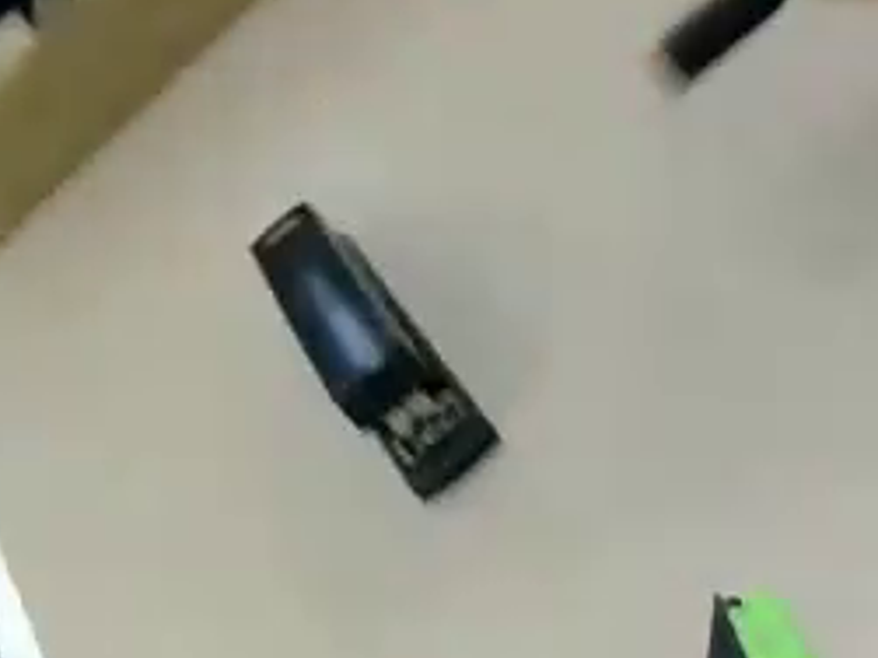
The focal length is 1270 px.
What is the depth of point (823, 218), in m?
0.371
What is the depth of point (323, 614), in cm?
39.9
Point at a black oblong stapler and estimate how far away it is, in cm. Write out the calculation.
Position in the image: (386, 376)
Endpoints: (324, 382), (407, 319)
Size in the image = √((407 - 324)² + (382 - 319)²) = 104 px
Real size ≈ 3.2 cm
Distance = focal length · real size / size in the image = 1270 · 3.2 / 104 = 39.1 cm
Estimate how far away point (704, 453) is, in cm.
35.4
